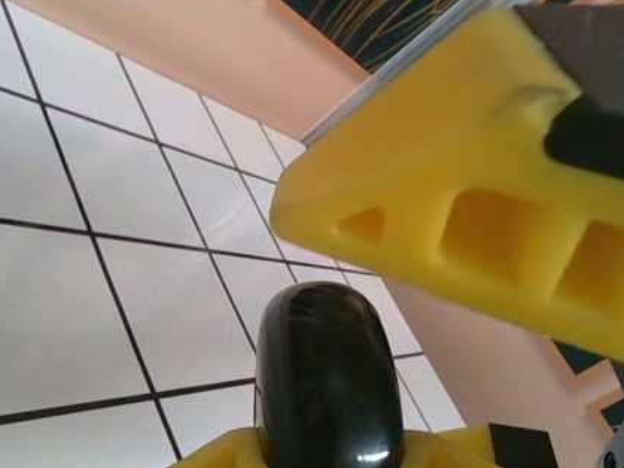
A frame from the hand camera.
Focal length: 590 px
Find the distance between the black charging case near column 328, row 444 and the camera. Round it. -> 7 centimetres
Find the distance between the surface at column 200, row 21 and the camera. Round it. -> 55 centimetres
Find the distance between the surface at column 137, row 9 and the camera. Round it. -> 51 centimetres
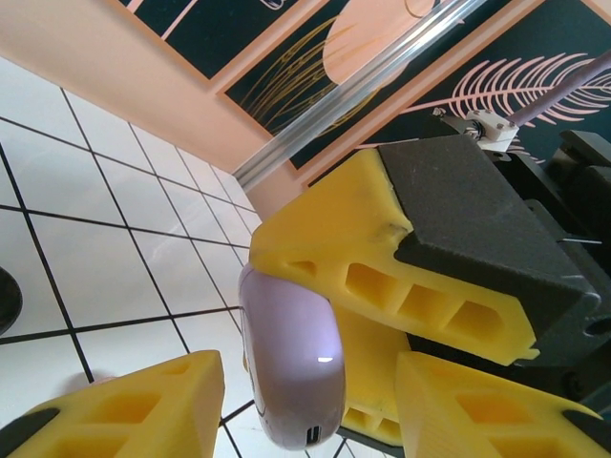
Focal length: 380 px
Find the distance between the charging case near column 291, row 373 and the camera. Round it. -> 8 centimetres
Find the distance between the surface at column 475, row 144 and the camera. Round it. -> 10 centimetres
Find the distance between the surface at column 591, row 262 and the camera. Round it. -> 8 centimetres
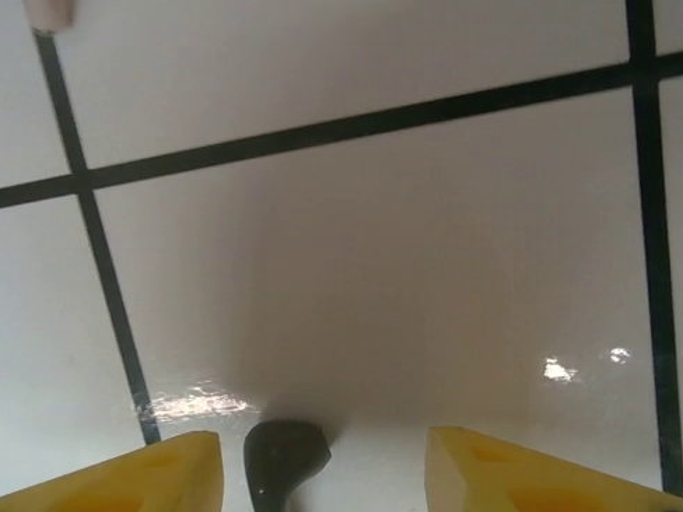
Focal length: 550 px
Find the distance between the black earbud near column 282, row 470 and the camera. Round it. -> 10 centimetres
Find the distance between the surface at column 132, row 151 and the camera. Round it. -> 10 centimetres
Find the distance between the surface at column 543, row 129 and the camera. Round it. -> 9 centimetres
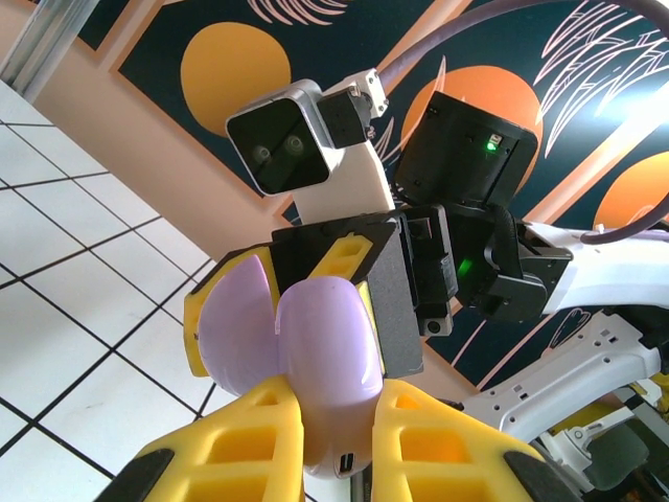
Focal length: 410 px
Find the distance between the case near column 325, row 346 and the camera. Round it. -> 8 centimetres
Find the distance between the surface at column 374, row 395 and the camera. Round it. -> 8 centimetres
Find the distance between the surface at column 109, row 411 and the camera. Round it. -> 33 centimetres
